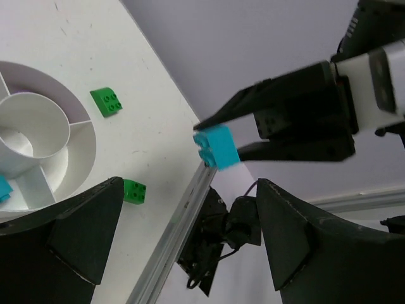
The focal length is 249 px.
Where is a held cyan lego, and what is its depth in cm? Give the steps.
Location: (216, 146)
Edge pixels: (210, 128), (223, 169)
Span in the image = sqrt((223 - 210)**2 + (169 - 128)**2) = 43 px
True span ~ 3.6 cm
Distance = focal length * true span / span in the image = 249 * 3.6 / 43 = 20.8 cm
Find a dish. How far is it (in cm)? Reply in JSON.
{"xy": [89, 145], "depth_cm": 30.0}
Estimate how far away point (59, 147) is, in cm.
23.7
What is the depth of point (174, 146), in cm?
55.1
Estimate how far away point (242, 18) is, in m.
0.536
